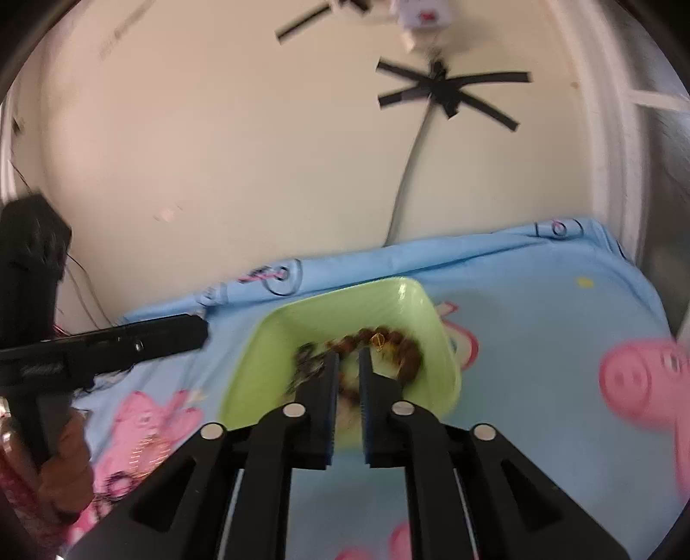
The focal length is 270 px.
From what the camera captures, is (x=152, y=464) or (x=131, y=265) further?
(x=131, y=265)

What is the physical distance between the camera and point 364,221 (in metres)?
0.37

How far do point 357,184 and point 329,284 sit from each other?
0.492ft

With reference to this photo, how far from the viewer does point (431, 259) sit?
34.2cm

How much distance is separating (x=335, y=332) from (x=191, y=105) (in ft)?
1.38

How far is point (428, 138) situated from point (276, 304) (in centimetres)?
32.8

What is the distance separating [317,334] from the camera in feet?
0.94

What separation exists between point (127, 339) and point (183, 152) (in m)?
0.40

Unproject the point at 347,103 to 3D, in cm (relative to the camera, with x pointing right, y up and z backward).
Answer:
(0.1, 25.3, -28.4)

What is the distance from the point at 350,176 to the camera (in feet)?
1.12

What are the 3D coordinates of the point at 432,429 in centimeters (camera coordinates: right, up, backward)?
(2.5, -4.0, -6.8)

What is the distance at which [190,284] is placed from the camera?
48.2 cm

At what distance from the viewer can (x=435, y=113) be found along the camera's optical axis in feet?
0.90

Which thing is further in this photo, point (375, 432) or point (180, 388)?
point (180, 388)

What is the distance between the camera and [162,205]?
15.48 inches

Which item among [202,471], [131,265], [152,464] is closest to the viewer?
[202,471]

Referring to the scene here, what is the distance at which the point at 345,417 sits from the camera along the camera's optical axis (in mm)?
191
